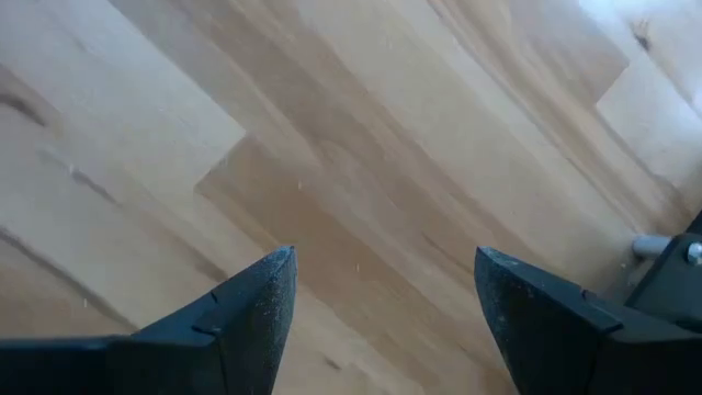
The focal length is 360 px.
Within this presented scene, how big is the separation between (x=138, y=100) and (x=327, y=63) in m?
0.079

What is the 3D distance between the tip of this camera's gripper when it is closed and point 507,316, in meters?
0.036

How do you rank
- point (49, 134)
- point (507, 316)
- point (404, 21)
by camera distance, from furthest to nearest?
1. point (404, 21)
2. point (49, 134)
3. point (507, 316)

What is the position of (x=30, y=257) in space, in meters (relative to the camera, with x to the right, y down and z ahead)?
(-0.125, 0.022, 0.135)

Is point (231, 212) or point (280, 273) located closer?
point (280, 273)

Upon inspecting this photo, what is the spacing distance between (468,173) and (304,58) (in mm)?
92

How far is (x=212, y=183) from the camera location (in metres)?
0.148

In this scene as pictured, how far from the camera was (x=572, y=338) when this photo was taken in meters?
0.066

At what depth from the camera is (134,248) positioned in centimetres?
14.2

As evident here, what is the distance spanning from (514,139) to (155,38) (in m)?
0.166

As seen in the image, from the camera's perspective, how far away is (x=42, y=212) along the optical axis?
0.444ft

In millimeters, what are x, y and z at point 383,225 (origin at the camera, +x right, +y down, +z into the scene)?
(12, 12, 162)

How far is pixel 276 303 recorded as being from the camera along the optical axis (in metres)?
0.087

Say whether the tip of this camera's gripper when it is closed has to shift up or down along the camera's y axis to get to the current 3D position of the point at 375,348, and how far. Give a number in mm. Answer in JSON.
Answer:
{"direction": "down", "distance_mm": 49}

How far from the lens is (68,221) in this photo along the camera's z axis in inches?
5.40

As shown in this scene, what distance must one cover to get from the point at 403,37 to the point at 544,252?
12.6 cm

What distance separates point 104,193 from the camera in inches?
5.50

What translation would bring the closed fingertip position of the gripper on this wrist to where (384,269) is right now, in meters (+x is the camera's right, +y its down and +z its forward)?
(0.002, 0.013, 0.053)

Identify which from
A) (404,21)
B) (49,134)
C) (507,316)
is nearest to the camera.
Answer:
(507,316)

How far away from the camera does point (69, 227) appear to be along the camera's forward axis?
13.7cm

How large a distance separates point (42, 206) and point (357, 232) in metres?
0.124

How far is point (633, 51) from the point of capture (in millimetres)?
187

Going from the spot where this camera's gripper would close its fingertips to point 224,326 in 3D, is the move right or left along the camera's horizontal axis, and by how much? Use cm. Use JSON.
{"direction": "left", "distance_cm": 3.3}

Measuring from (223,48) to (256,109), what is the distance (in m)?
0.028

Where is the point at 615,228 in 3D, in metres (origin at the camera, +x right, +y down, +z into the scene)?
(0.137, 0.016, 0.186)
